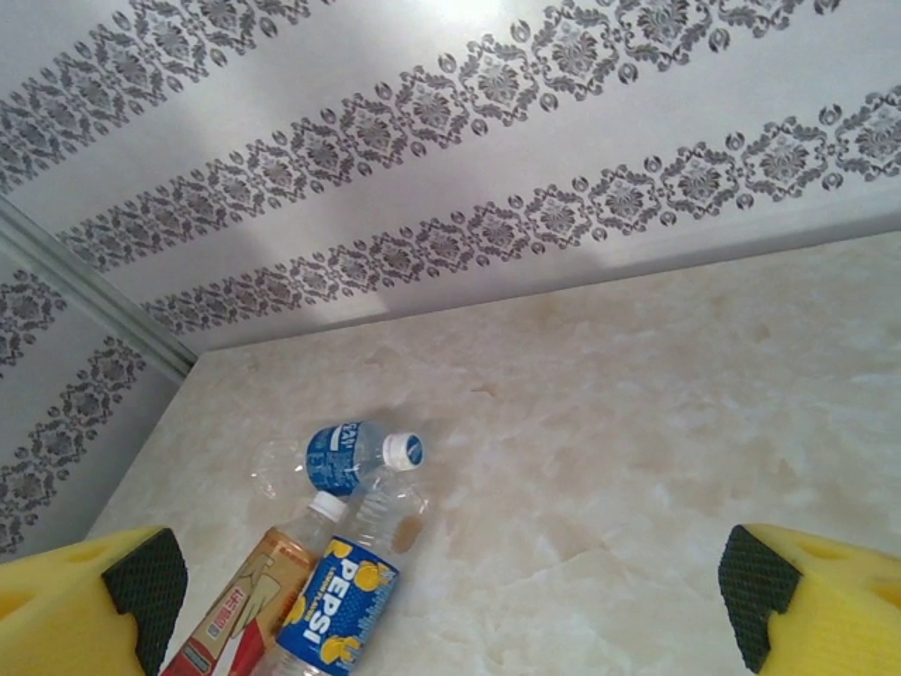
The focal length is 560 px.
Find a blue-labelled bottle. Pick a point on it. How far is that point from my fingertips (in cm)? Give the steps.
Where the fingertips would meet: pixel (454, 553), depth ~ 9.3 cm
Blue-labelled bottle: pixel (332, 618), depth ~ 36.2 cm
Ahead = object depth - fingertip depth = 36.2 - 9.3 = 26.9 cm
Right of the fingertips ~ -7.8 cm
Down from the fingertips ~ 14.6 cm
Total distance = sqrt(ahead**2 + right**2 + down**2) = sqrt(26.9**2 + (-7.8)**2 + 14.6**2) = 31.6 cm
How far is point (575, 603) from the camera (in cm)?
34.9
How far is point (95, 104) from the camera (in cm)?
52.4
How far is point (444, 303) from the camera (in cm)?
62.5
